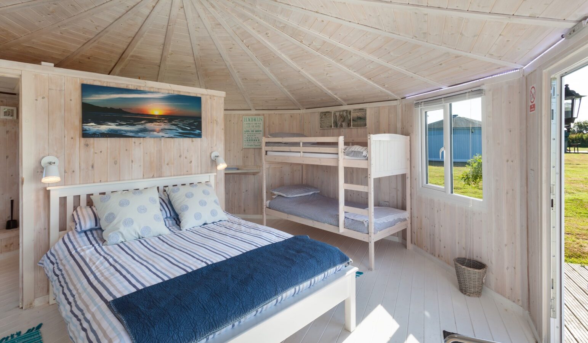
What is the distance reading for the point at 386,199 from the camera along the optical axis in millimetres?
4281

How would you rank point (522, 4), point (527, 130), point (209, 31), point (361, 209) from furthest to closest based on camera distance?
point (361, 209) → point (209, 31) → point (527, 130) → point (522, 4)

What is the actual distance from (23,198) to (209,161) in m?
1.76

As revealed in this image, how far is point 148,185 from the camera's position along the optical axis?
3.20 m

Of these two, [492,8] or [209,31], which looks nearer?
[492,8]

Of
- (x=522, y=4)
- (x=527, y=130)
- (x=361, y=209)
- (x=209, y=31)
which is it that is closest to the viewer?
(x=522, y=4)

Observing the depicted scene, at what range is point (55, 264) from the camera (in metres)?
2.25

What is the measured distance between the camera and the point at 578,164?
1.91 metres

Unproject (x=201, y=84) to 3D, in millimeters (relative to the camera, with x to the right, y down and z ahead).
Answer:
(-1375, -1293, 4371)

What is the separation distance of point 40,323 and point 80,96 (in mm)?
1949

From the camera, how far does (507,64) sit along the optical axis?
7.78 feet

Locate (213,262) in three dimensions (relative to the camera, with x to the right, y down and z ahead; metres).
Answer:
(-0.55, 0.62, 2.02)

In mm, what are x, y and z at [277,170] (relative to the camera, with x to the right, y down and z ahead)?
(-312, -18, 5480)

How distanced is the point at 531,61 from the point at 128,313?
3.10 m

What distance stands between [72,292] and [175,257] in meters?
0.60

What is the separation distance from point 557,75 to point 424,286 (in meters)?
2.06

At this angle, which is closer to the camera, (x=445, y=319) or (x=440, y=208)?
(x=445, y=319)

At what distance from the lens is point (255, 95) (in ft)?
16.0

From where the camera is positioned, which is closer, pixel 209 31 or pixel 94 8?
pixel 94 8

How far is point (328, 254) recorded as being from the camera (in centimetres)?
216

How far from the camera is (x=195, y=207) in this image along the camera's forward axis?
295cm

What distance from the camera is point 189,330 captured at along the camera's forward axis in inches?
52.6

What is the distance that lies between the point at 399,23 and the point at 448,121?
1554mm
